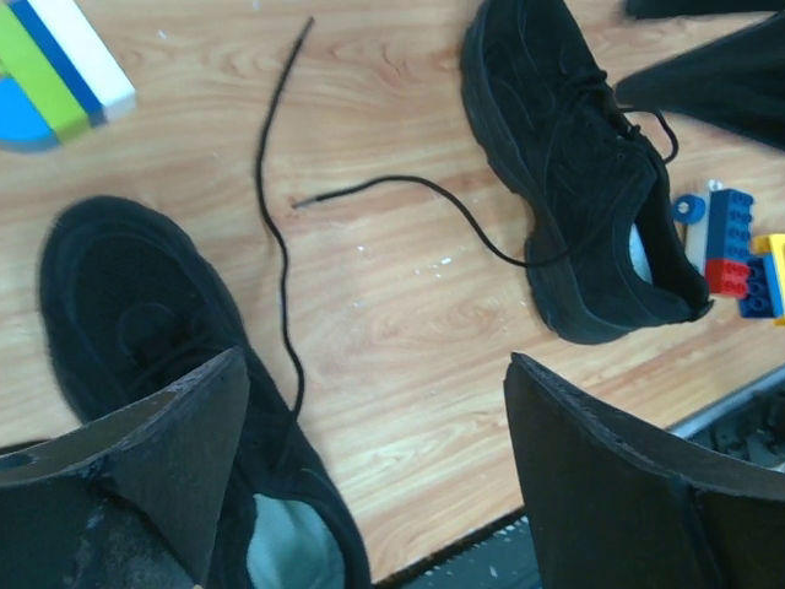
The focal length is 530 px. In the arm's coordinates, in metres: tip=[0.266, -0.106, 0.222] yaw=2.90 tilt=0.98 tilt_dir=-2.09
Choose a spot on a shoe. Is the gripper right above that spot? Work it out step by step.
Shoe: pixel (574, 160)
Spot straight below the gripper: (251, 337)
Error right in the picture: about 0.203 m
Error up in the picture: about 0.122 m
Picture right, in the arm's axes = (cos(yaw), sin(yaw)) = (cos(2.90), sin(2.90)) = (-0.971, 0.239)
Picture up, in the arm's axes = (-sin(yaw), cos(yaw)) = (-0.239, -0.971)
Move = error right * picture right + error up * picture up = 0.203 * (-0.971, 0.239) + 0.122 * (-0.239, -0.971) = (-0.226, -0.070) m
New position = tip + move = (0.266, -0.106) + (-0.226, -0.070) = (0.040, -0.176) m
Distance to move = sqrt((-0.226)^2 + (-0.070)^2) = 0.237 m
Lined up (within 0.02 m)? 0.237 >= 0.02, so no
